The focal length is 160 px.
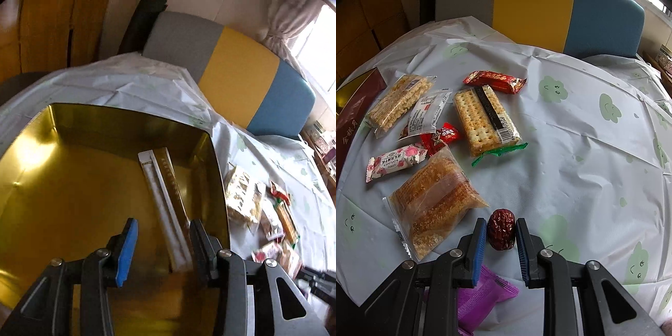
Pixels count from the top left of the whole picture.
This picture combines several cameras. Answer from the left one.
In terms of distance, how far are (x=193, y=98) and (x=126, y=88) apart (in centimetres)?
21.4

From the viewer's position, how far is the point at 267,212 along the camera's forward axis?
23.3 centimetres

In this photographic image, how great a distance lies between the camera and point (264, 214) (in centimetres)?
22.9

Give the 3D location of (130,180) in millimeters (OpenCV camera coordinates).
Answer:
(-51, 16, 208)

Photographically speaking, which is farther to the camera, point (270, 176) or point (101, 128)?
point (270, 176)

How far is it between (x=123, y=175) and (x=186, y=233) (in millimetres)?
112

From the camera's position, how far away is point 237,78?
72.3 centimetres

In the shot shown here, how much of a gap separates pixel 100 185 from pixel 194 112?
0.284 meters

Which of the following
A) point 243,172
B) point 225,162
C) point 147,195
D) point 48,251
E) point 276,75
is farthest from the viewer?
point 276,75

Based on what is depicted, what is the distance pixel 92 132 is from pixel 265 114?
940mm

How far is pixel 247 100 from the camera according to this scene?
77.9 centimetres

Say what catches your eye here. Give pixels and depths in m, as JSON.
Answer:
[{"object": "snack packets", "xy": [242, 196], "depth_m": 0.224}, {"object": "gold box", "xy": [60, 202], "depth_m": 0.161}]

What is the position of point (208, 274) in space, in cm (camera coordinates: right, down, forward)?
(2.1, 5.4, 6.7)

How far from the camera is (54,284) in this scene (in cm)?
4.1

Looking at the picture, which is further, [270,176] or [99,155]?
[270,176]

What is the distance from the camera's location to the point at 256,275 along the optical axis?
0.204ft

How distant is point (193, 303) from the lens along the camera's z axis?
12.8 cm

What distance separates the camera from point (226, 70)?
71.6 centimetres
